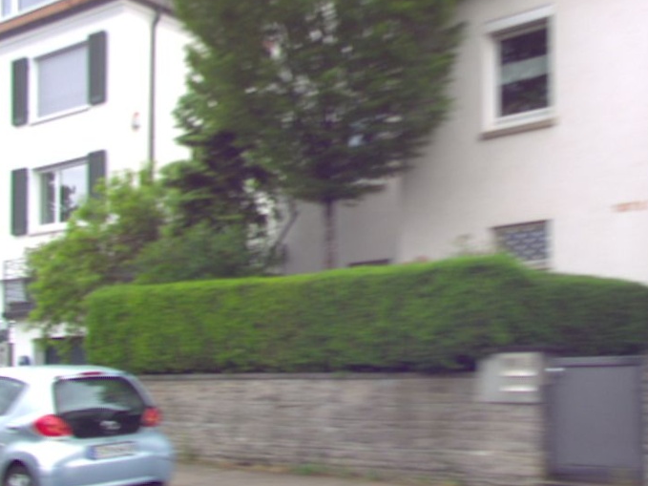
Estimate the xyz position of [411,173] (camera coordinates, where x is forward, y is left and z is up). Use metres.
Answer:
(14.79, -1.38, 1.02)

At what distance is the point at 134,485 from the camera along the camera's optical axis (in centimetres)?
940

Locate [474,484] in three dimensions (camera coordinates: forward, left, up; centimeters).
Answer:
(964, -157, -244)

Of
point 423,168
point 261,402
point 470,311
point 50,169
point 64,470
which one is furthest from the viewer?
point 50,169

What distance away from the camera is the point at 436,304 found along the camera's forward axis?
10.0 metres

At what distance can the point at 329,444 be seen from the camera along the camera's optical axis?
36.5ft

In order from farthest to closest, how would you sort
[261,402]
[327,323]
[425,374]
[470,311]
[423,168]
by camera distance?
1. [423,168]
2. [261,402]
3. [327,323]
4. [425,374]
5. [470,311]

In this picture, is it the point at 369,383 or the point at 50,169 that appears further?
the point at 50,169

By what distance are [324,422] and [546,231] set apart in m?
4.32

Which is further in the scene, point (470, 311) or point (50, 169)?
point (50, 169)

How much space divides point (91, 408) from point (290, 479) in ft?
7.85

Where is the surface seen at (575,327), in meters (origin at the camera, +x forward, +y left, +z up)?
(10.33, -2.80, -0.90)

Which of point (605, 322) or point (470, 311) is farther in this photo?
point (605, 322)

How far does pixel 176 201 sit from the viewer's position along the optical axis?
1554 centimetres

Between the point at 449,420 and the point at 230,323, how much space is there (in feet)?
11.9

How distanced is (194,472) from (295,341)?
83.0 inches

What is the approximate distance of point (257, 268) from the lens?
1384 cm

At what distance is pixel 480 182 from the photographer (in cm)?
1395

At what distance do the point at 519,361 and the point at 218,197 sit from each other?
793 cm

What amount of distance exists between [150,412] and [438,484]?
3106 mm

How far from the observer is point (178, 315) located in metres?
13.2

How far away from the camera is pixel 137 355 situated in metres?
13.7

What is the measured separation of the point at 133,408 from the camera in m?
9.91
